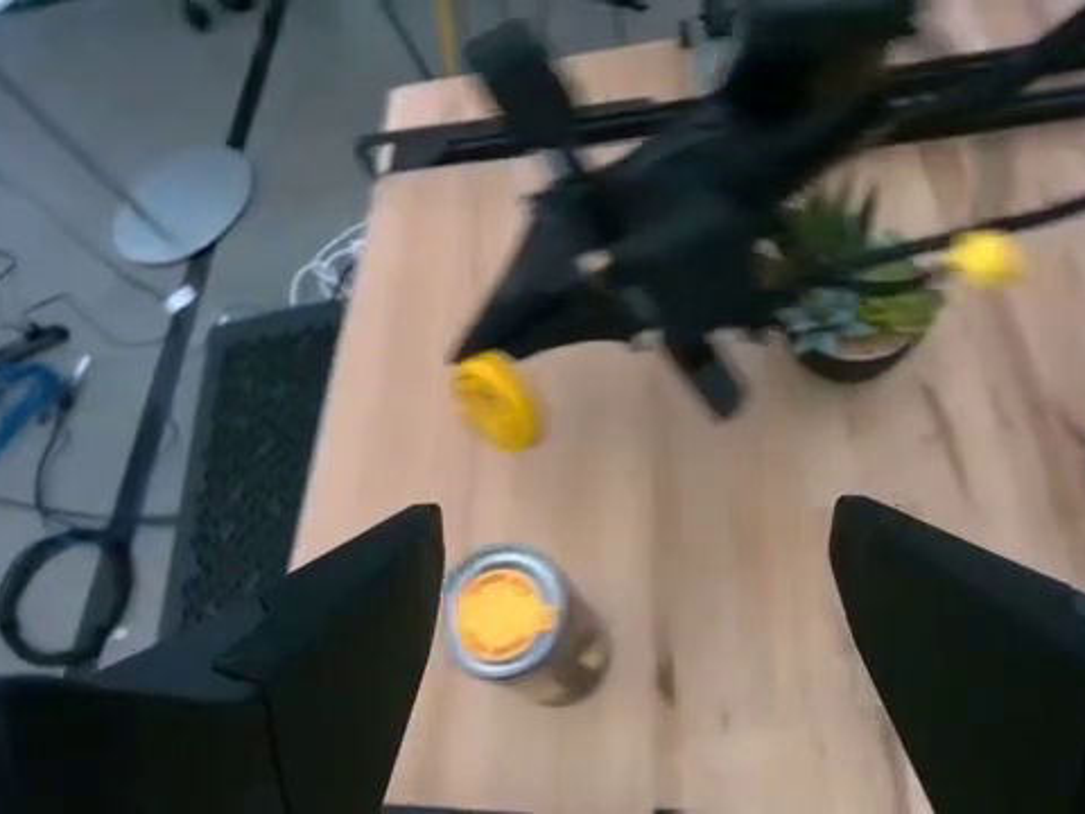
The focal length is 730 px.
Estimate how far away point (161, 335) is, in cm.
173.2
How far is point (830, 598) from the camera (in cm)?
47.4
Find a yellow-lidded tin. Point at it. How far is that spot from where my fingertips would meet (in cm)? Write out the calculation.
Where the fingertips would meet: at (643, 542), depth ≈ 11.0 cm
Yellow-lidded tin: at (527, 634), depth ≈ 25.3 cm
Forward = object depth - fingertip depth = 25.3 - 11.0 = 14.3 cm
Right of the fingertips ≈ -2.7 cm
Down from the fingertips ≈ 5.7 cm
Straight-line distance = √(forward² + right² + down²) = √(14.3² + (-2.7)² + 5.7²) = 15.6 cm
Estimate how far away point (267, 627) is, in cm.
6.8
